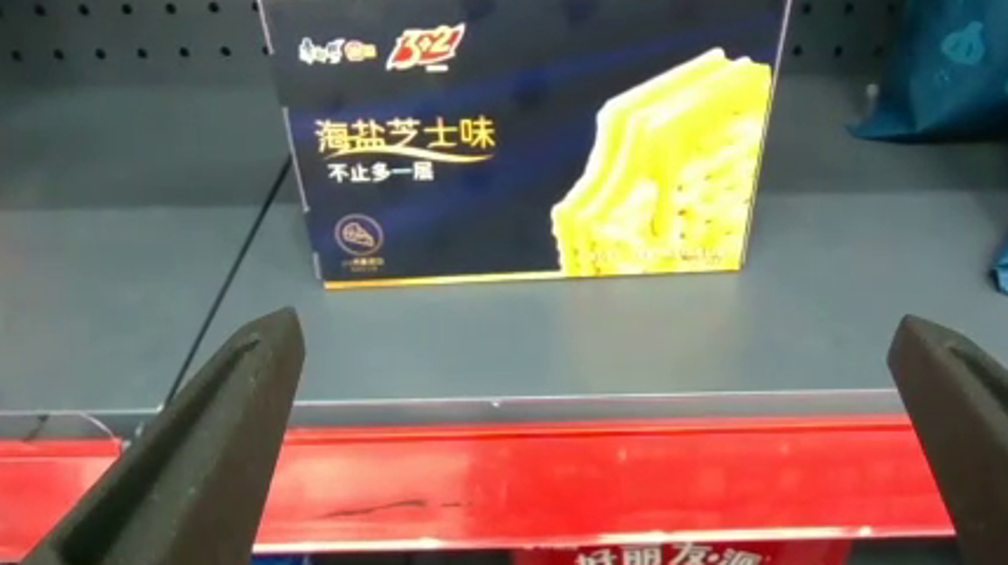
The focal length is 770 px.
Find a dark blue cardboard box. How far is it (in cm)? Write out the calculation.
Location: (530, 130)
Edge pixels: (286, 130), (769, 113)
Size in the image = √((769 − 286)² + (130 − 113)²) = 483 px
Real size ≈ 17.6 cm
Distance = focal length × real size / size in the image = 770 × 17.6 / 483 = 28.1 cm
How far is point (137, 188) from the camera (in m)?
0.363
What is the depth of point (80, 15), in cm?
44.6
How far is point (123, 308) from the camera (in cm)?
28.8
